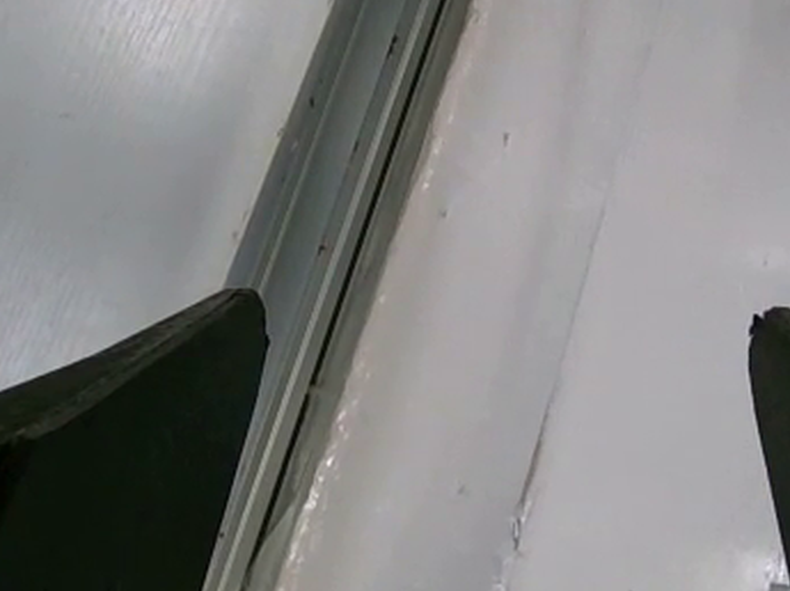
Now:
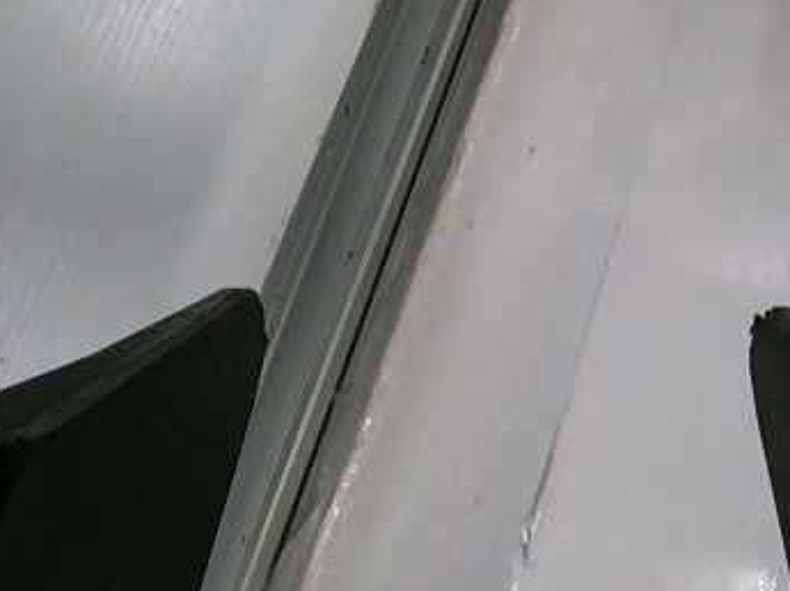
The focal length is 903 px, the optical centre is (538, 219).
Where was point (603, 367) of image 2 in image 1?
[592, 354]
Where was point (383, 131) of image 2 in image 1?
[348, 123]
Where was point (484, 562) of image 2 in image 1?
[472, 552]
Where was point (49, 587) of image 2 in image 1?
on the gripper
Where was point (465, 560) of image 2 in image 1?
[452, 550]
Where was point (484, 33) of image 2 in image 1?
[452, 20]
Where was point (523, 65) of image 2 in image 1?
[493, 51]
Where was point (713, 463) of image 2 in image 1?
[714, 448]
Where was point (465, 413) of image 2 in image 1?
[446, 404]
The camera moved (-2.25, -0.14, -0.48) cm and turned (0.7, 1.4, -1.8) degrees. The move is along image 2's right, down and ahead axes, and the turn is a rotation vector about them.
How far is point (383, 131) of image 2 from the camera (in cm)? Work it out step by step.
In image 1: (348, 123)
Lens distortion: small
Corrected for the turn = (348, 123) rotated by (-0.7, -1.4, 1.8) degrees = (328, 127)
Disparity in x = 328 - 383 = -55 px
Pixels from centre = 328 - 538 = -210 px
Depth = (focal length * move right - pixels from centre * move ahead) / disparity = (903 * (-2.25) - (-210) * (-0.48)) / (-55) = (-2031.75 - 100.8) / (-55) = -2132.55 / (-55) = 38.8 cm
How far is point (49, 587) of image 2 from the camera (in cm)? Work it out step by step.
In image 1: it moves with the camera, so can't triangulate
Depth by eye ≈ 8.7 cm
